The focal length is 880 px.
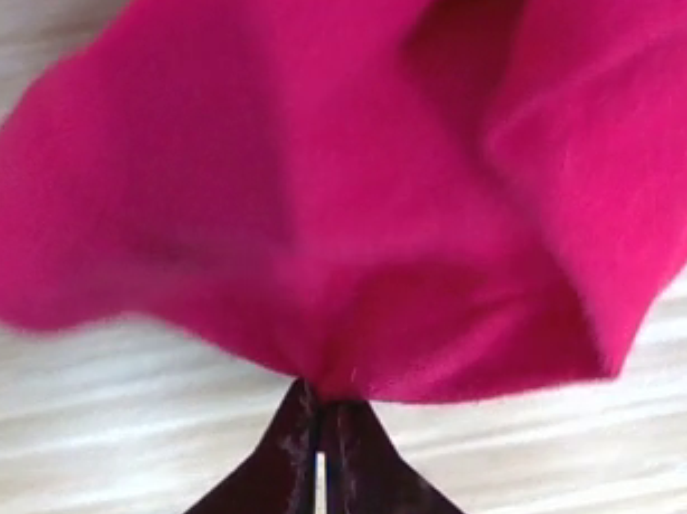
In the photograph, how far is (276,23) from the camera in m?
0.089

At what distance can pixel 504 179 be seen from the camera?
99 mm

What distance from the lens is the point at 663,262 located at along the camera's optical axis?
0.110 metres

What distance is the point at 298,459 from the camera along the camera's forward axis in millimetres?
110

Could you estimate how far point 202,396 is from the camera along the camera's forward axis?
155 mm

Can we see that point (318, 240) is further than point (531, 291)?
No

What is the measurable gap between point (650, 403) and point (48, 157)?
0.125 metres

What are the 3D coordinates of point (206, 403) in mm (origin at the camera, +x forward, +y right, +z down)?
(156, -24, 26)

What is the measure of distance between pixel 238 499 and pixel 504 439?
9.0 centimetres

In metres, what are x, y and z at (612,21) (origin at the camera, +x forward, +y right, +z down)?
(0.078, 0.024, -0.021)

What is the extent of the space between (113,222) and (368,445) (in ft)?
0.143

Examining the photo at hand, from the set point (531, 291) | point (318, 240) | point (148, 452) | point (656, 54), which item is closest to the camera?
point (656, 54)

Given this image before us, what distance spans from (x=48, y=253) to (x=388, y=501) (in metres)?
0.051

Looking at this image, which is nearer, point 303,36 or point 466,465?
point 303,36

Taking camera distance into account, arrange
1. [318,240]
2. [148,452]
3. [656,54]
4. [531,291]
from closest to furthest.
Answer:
[656,54] < [318,240] < [531,291] < [148,452]

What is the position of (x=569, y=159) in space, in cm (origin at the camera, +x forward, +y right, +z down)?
(9.2, 2.4, -1.0)

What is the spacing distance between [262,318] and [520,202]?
4.6 cm

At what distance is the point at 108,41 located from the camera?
0.320 ft

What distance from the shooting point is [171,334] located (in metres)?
0.144

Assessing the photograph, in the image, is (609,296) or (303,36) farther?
(609,296)

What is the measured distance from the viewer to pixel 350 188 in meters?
0.102

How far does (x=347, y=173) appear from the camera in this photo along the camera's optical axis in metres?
0.101
